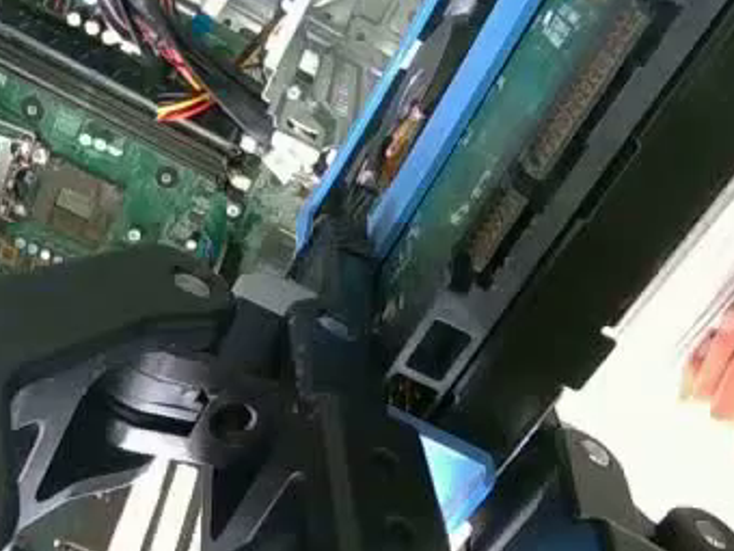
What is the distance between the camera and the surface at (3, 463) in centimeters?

7.0 centimetres

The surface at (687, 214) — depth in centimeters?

10.2 centimetres

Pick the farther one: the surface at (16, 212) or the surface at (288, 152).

The surface at (16, 212)

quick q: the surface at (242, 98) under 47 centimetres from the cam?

Yes

